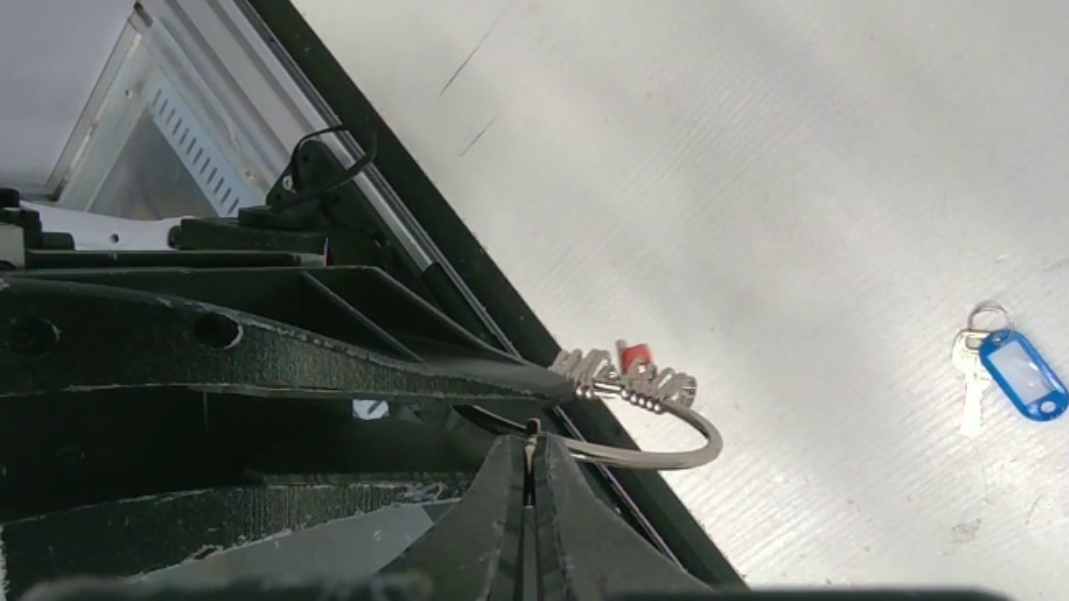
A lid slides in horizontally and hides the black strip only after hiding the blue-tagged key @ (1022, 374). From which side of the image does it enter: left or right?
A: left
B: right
B: right

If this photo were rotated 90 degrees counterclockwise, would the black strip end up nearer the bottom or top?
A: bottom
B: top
B: top

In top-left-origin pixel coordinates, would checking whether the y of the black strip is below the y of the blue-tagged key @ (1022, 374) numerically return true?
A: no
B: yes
A: no

